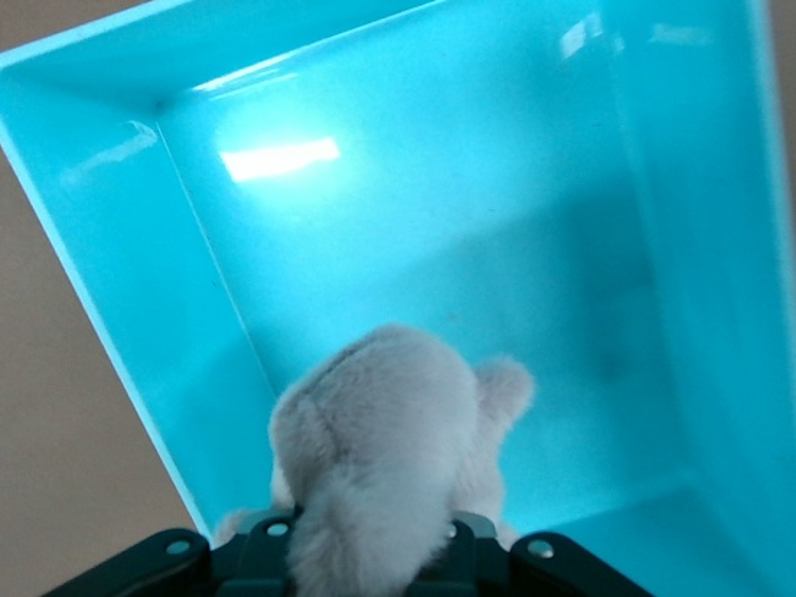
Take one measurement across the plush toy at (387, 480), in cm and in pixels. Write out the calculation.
Real size ≈ 6.1 cm
Edges: (273, 480), (502, 480)
Size in the image = 502 - 273 = 229 px
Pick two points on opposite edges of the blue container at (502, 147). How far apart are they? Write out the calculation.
Real size ≈ 25.0 cm
Edges: (103, 343), (795, 264)
Size in the image = sqrt((795 - 103)^2 + (343 - 264)^2) = 696 px
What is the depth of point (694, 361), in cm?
28.9
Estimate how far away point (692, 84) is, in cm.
21.6
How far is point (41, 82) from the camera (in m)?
0.19
